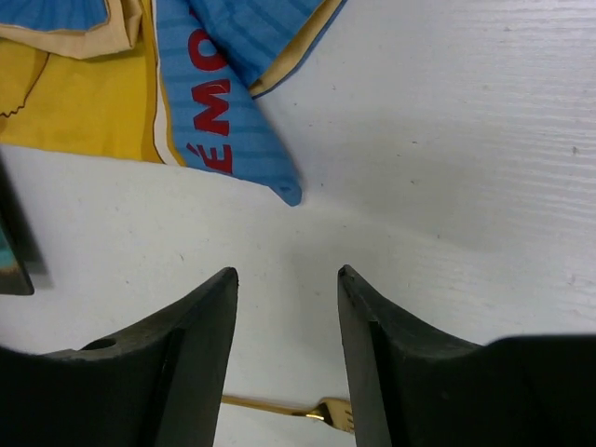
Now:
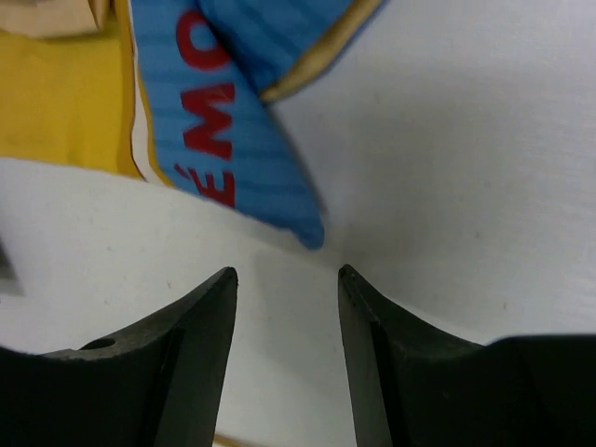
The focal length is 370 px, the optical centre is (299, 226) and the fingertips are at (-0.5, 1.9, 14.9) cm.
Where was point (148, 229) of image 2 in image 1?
[165, 208]
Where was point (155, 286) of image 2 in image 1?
[170, 260]
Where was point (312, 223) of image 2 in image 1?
[289, 180]
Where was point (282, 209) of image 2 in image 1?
[266, 170]
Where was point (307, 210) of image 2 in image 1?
[285, 169]
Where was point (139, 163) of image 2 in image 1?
[159, 148]
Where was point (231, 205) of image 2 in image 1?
[229, 171]
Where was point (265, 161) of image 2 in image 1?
[254, 138]
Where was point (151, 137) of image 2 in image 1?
[169, 124]
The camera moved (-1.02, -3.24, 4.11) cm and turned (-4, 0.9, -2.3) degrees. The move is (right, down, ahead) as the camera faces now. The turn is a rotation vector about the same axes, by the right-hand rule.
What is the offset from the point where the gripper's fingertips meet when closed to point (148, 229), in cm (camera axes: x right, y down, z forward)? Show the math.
Same point in image 1: (165, 208)
Lens distortion: small
With the camera's turn undone = (165, 208) rotated by (4, -0.9, 2.3) degrees = (159, 176)
Parallax in y = 176 − 229 = -53 px
Pixels from centre = 176 − 226 = -50 px
Depth = (focal length × move down − pixels from centre × move ahead) ÷ parallax = (370 × (-3.24) − (-50) × 4.11) ÷ (-53) = (-1198.8 − (-205.5)) ÷ (-53) = -993.3 ÷ (-53) = 18.7 cm
Right of the camera = (x − centre x) × depth ÷ focal length = (148 − 299) × 18.7 ÷ 370 = -7.6 cm
Down from the camera = (y − centre y) × depth ÷ focal length = (229 − 226) × 18.7 ÷ 370 = 0.2 cm
From the fingertips = (right, down, depth) − fingertips = (-7.6, 0.2, 18.7) − (-0.5, 1.9, 14.9) = (-7.1, -1.7, 3.8) cm
Between the fingers? no
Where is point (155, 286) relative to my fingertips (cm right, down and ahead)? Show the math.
Same point in image 1: (170, 260)
Lens distortion: small
With the camera's turn undone = (170, 260) rotated by (4, -0.9, 2.3) degrees = (163, 229)
Parallax in y = 229 − 286 = -57 px
Pixels from centre = 229 − 226 = 3 px
Depth = (focal length × move down − pixels from centre × move ahead) ÷ parallax = (370 × (-3.24) − 3 × 4.11) ÷ (-57) = (-1198.8 − 12.33) ÷ (-57) = -1211.13 ÷ (-57) = 21.2 cm
Right of the camera ≈ -8.4 cm
Down from the camera ≈ 3.5 cm
From the fingertips = (right, down, depth) − fingertips = (-8.4, 3.5, 21.2) − (-0.5, 1.9, 14.9) = (-7.9, 1.6, 6.3) cm
Between the fingers? no
